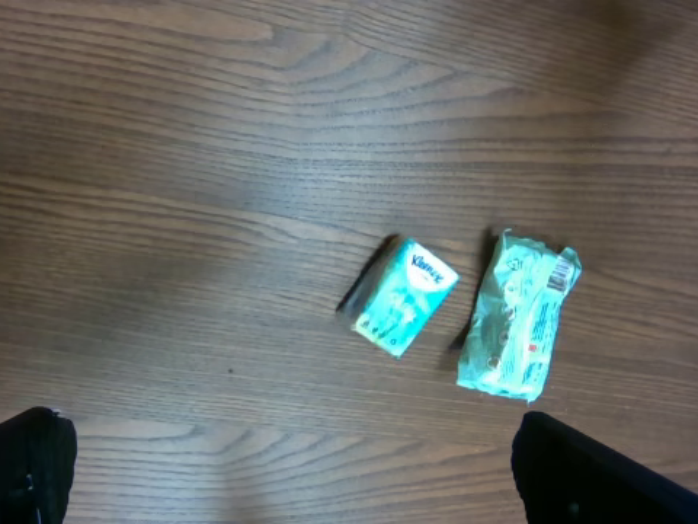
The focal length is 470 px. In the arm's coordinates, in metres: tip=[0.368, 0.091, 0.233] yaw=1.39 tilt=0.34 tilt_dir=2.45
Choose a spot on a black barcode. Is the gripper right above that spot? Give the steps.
Black barcode: pixel (557, 283)
Spot straight below the gripper: (230, 254)
Gap right in the image ≈ 0.240 m
Gap up in the image ≈ -0.020 m
Image right, in the arm's axes = (cos(yaw), sin(yaw)) = (cos(1.39), sin(1.39)) = (0.180, 0.984)
Image up, in the arm's axes = (-sin(yaw), cos(yaw)) = (-0.984, 0.180)
Move = gap right × image right + gap up × image up = 0.240 × (0.180, 0.984) + (-0.020) × (-0.984, 0.180) = (0.063, 0.233) m
New position = tip + move = (0.368, 0.091) + (0.063, 0.233) = (0.431, 0.324) m
Distance to move = √(0.063² + 0.233²) = 0.241 m
Lined up (within 0.02 m)? 0.241 ≥ 0.02, so no
